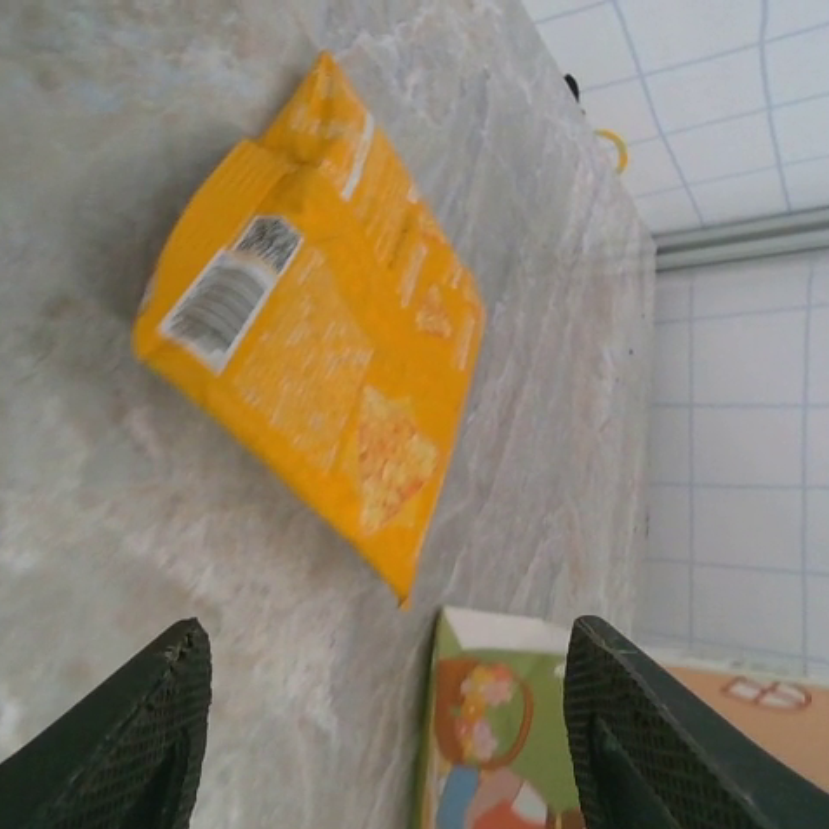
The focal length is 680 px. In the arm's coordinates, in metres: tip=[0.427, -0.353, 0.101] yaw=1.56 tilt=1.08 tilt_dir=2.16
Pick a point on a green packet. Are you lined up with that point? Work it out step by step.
Green packet: at (494, 755)
Spot straight below the gripper: (30, 585)
Error right in the image ≈ 0.136 m
Error up in the image ≈ -0.076 m
Image right, in the arm's axes = (cos(yaw), sin(yaw)) = (cos(1.56), sin(1.56)) = (0.011, 1.000)
Image up, in the arm's axes = (-sin(yaw), cos(yaw)) = (-1.000, 0.011)
Move = error right × image right + error up × image up = 0.136 × (0.011, 1.000) + (-0.076) × (-1.000, 0.011) = (0.077, 0.135) m
Target = tip + move = (0.427, -0.353) + (0.077, 0.135) = (0.504, -0.218) m
Distance to move = √(0.077² + 0.135²) = 0.155 m
Lined up (within 0.02 m)? 0.155 ≥ 0.02, so no
